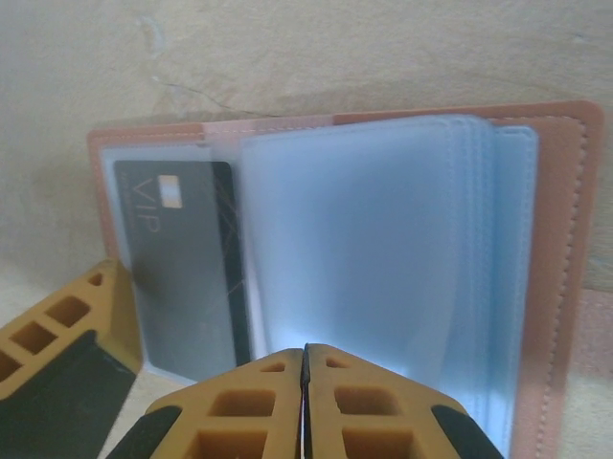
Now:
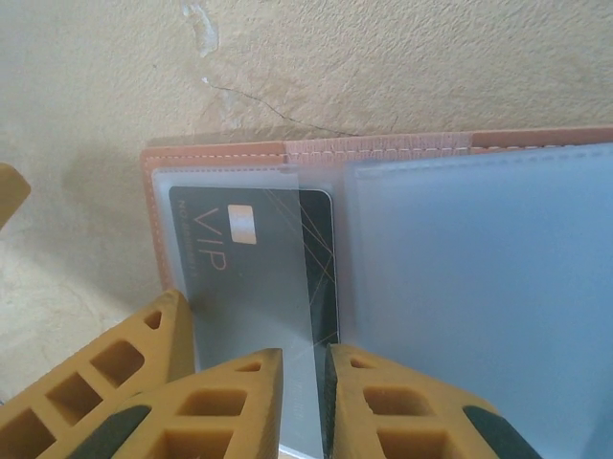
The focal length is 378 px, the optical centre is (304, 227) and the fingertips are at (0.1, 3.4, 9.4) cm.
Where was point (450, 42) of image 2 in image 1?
[340, 38]
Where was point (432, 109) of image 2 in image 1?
[332, 91]
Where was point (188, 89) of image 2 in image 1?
[142, 87]
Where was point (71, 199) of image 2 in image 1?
[40, 195]
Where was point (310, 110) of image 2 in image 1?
[241, 98]
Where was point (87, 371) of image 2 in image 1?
[43, 319]
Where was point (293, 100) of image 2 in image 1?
[227, 91]
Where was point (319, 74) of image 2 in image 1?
[246, 68]
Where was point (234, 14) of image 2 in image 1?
[177, 22]
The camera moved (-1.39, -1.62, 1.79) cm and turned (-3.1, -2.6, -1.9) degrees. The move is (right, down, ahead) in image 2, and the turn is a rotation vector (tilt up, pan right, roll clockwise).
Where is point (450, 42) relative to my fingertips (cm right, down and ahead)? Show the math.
In image 1: (340, 38)
Lens distortion: small
Without the rotation = (340, 38) rotated by (3.1, 2.6, 1.9) degrees = (366, 12)
Parallax in x = 366 − 450 = -84 px
Pixels from centre = 366 − 304 = 62 px
Depth = (focal length × move right − pixels from centre × move ahead) / parallax = (378 × (-1.39) − 62 × 1.79) / (-84) = (-525.42 − 110.98) / (-84) = -636.4 / (-84) = 7.6 cm
Right of the camera = (x − centre x) × depth / focal length = (450 − 304) × 7.6 / 378 = 2.9 cm
Down from the camera = (y − centre y) × depth / focal length = (42 − 227) × 7.6 / 378 = -3.7 cm
From the fingertips = (right, down, depth) − fingertips = (2.9, -3.7, 7.6) − (0.1, 3.4, 9.4) = (2.8, -7.1, -1.8) cm
If I closed now, would that point be between the fingertips? no
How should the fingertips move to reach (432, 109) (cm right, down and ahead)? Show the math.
In image 1: (332, 91)
Lens distortion: small
Without the rotation = (332, 91) rotated by (3.1, 2.6, 1.9) degrees = (355, 68)
Parallax in x = 355 − 432 = -77 px
Pixels from centre = 355 − 304 = 51 px
Depth = (focal length × move right − pixels from centre × move ahead) / parallax = (378 × (-1.39) − 51 × 1.79) / (-77) = (-525.42 − 91.29) / (-77) = -616.71 / (-77) = 8.0 cm
Right of the camera = (x − centre x) × depth / focal length = (432 − 304) × 8.0 / 378 = 2.7 cm
Down from the camera = (y − centre y) × depth / focal length = (109 − 227) × 8.0 / 378 = -2.5 cm
From the fingertips = (right, down, depth) − fingertips = (2.7, -2.5, 8.0) − (0.1, 3.4, 9.4) = (2.6, -5.9, -1.4) cm
If I closed now, would that point be between the fingertips? no
